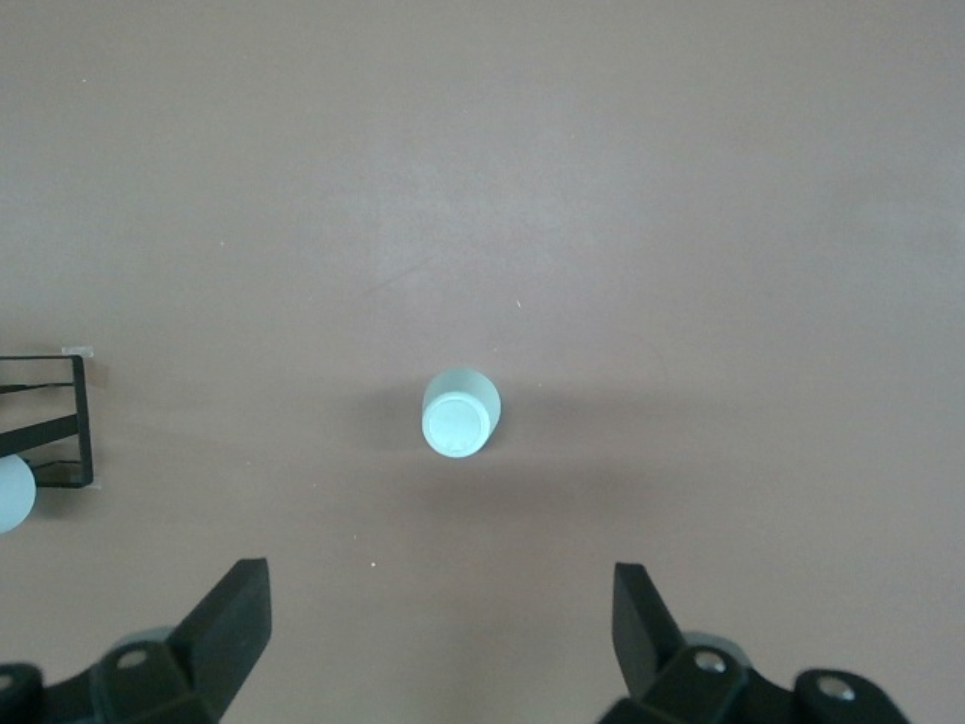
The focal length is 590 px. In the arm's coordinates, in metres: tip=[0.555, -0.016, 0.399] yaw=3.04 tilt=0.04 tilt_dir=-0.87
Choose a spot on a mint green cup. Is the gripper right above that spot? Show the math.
Mint green cup: pixel (460, 417)
Where the gripper would land: (480, 402)
Gap right in the image ≈ -0.016 m
Gap up in the image ≈ -0.012 m
Image right, in the arm's axes = (cos(yaw), sin(yaw)) = (cos(3.04), sin(3.04)) = (-0.995, 0.101)
Image up, in the arm's axes = (-sin(yaw), cos(yaw)) = (-0.101, -0.995)
Move = gap right × image right + gap up × image up = -0.016 × (-0.995, 0.101) + (-0.012) × (-0.101, -0.995) = (0.017, 0.010) m
Goal = tip + move = (0.555, -0.016) + (0.017, 0.010) = (0.572, -0.006) m
Length of the move = √(0.017² + 0.010²) = 0.01972 m
Lined up (within 0.02 m)? 0.01972 < 0.02, so yes
